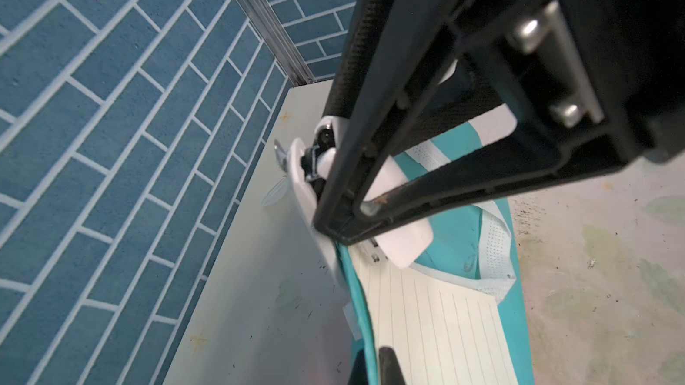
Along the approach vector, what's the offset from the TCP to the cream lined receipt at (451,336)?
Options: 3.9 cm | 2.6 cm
2.6 cm
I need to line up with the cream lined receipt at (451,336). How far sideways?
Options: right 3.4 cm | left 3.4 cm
right 3.4 cm
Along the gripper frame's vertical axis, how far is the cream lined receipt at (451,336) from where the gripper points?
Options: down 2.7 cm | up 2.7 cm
down 2.7 cm
